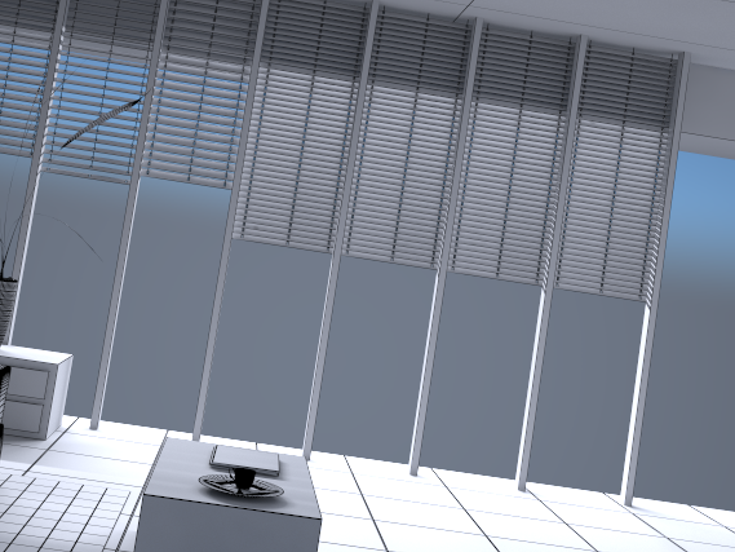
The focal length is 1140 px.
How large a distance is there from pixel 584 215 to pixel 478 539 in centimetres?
265

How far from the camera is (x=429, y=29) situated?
762 centimetres

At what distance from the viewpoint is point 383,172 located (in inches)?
301

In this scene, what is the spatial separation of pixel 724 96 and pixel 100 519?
526 centimetres

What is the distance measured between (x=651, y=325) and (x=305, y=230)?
2390 mm

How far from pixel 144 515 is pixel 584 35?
483cm

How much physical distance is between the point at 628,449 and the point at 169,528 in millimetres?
4396

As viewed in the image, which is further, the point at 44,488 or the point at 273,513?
the point at 44,488

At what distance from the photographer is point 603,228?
25.6 feet

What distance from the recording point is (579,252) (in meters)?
7.79

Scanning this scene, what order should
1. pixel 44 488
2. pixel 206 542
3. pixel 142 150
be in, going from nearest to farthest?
pixel 206 542, pixel 44 488, pixel 142 150

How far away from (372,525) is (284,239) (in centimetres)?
226

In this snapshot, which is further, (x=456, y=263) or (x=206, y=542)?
(x=456, y=263)

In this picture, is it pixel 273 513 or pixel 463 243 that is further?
pixel 463 243

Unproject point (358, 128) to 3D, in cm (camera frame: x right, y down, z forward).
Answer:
(-6, -97, 748)

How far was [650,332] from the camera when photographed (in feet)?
25.3

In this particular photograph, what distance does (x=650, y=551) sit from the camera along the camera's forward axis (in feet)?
21.2

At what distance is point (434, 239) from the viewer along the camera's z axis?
7698 mm

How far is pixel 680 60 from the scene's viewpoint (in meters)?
7.75

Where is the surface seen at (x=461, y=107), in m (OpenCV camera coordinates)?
(0.63, -1.13, 7.60)

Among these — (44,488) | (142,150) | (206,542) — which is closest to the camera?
(206,542)

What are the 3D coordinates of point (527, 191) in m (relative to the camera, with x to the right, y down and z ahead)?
(1.08, -0.57, 7.73)

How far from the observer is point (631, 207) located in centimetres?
781
